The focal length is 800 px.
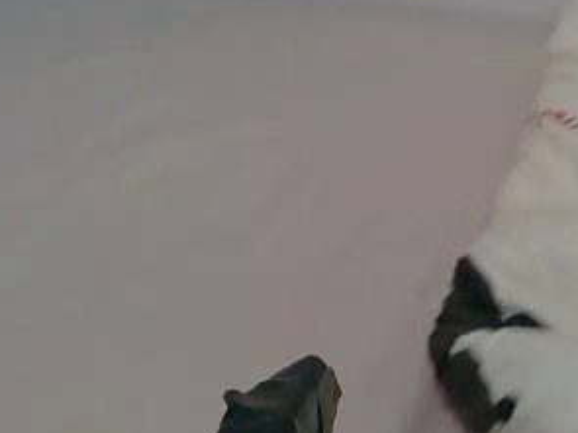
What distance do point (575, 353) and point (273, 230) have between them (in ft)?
1.00

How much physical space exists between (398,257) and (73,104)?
422 mm

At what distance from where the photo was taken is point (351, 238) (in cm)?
60.4

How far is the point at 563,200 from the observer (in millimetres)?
525

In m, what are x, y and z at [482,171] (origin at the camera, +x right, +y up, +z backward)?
(0.161, 0.038, -0.652)

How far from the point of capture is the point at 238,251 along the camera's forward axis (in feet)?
2.00

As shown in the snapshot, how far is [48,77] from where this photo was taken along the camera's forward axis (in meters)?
0.89

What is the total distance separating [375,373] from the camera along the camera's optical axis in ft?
1.62

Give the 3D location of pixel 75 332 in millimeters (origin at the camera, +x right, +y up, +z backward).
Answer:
(-144, -80, -564)

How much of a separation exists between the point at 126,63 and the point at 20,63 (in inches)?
4.59

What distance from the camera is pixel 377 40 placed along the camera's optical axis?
0.88 meters

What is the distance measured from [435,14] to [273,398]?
34.25 inches

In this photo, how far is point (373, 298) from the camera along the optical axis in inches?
21.53

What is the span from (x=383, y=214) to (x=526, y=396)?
28.4cm

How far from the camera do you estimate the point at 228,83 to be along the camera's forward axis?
0.84m

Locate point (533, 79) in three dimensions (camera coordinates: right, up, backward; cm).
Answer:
(23.9, 13.4, -76.6)

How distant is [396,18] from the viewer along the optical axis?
2.973ft

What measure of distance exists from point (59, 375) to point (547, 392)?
0.32 meters
